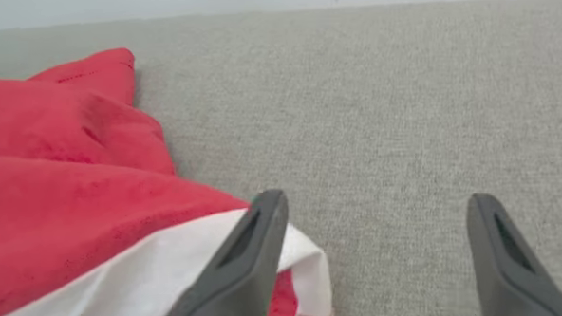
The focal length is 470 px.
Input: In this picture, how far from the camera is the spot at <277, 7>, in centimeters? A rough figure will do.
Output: 66
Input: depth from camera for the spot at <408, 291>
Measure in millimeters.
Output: 151
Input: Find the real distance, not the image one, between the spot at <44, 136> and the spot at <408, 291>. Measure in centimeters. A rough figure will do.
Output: 15
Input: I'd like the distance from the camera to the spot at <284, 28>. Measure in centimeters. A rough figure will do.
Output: 35
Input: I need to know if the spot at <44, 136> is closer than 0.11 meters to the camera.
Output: no
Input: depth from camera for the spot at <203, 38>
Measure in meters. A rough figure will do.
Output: 0.35
